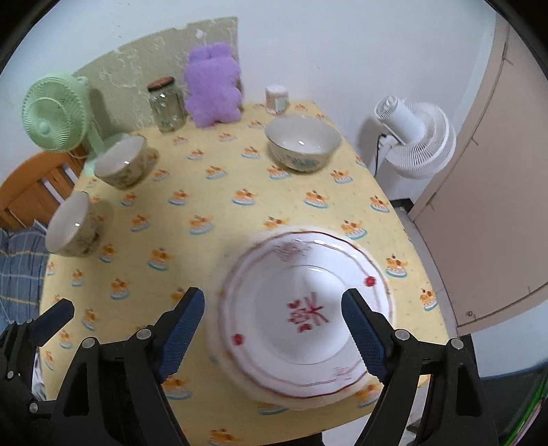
Q1. Say the depth of the point at (113, 267). (in millimetres) Just the number.
A1. 261

Q2. How far apart are the point at (290, 235) and the point at (332, 255) in real space, point to point? (in millimetres) Just the number.
A2. 54

Q3. How far off is the point at (104, 167) from the point at (272, 165)? (in millimetres) Just the number.
A3. 351

Q4. camera to the point at (290, 235) distance pls
(in millimetres) Just the number.
A4. 239

